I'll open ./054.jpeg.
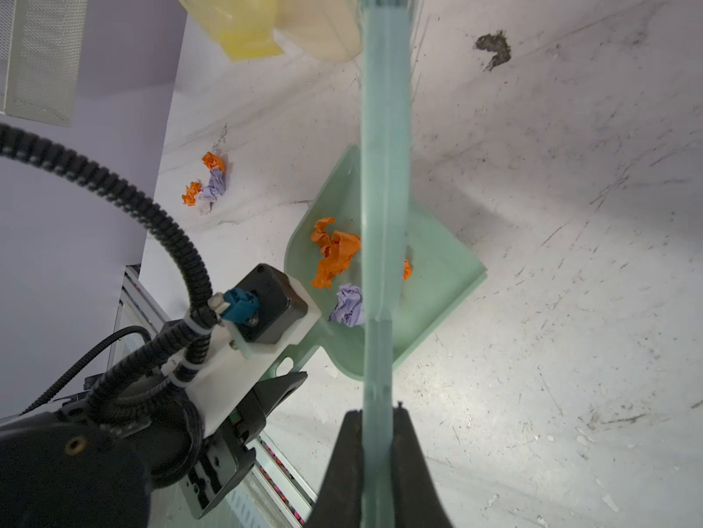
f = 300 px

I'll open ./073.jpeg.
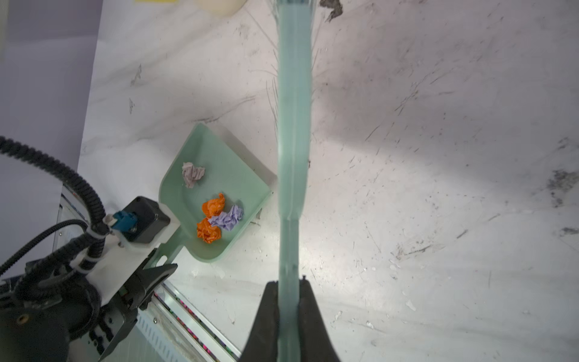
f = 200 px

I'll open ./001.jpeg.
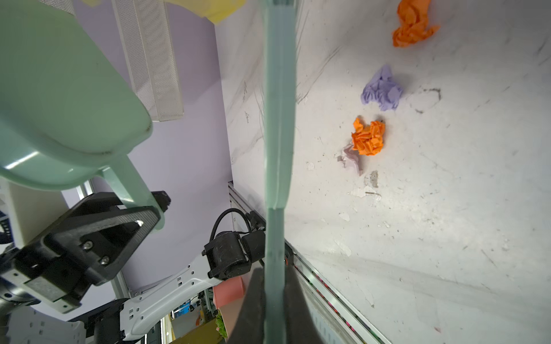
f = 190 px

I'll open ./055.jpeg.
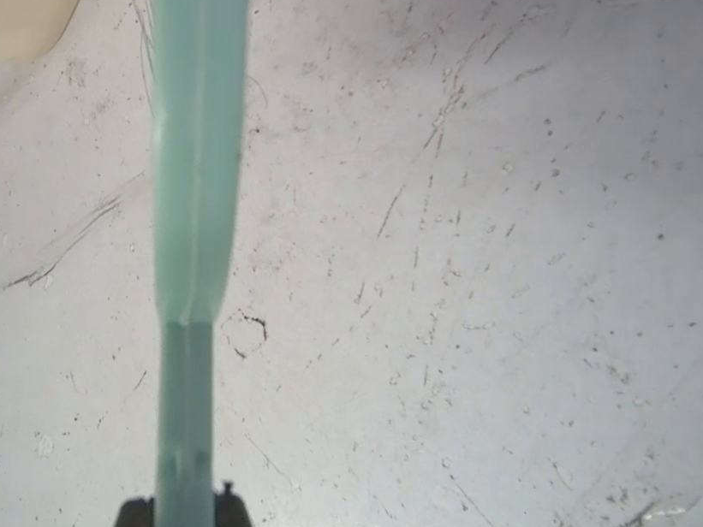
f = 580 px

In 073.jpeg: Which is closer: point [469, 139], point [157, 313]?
point [469, 139]

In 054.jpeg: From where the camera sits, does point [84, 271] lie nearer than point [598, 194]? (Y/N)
N.

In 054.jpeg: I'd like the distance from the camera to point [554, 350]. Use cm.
19.9

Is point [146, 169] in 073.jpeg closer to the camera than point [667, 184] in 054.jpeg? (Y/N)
N.

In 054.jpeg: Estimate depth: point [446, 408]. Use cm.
24.5

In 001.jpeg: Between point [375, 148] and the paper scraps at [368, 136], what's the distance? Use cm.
1.4

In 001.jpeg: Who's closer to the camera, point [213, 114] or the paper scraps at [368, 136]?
paper scraps at [368, 136]

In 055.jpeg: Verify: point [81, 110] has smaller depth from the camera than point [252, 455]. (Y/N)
N.

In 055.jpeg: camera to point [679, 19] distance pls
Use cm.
21.3

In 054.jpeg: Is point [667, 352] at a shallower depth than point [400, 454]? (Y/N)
N.

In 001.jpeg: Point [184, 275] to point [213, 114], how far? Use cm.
45.3

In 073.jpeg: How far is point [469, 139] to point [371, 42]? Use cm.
12.9

